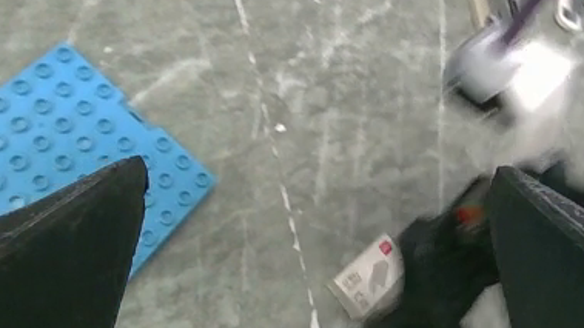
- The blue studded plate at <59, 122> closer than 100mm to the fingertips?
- No.
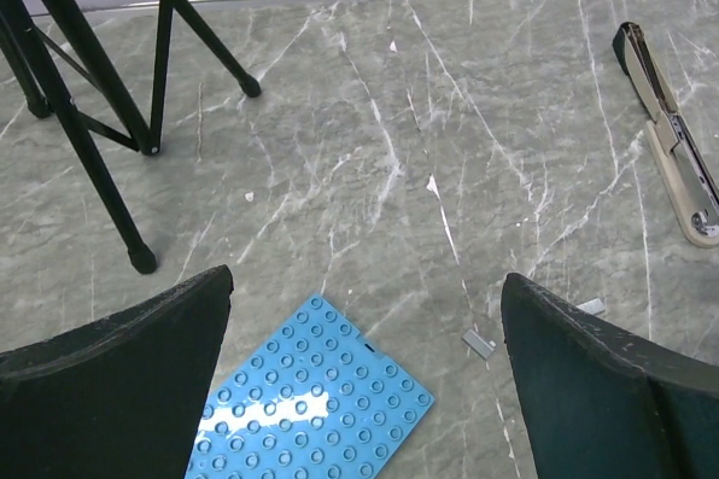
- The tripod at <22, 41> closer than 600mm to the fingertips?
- Yes.
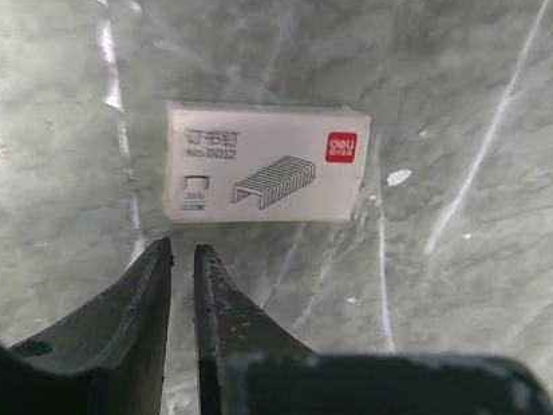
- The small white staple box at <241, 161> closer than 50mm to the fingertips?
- Yes.
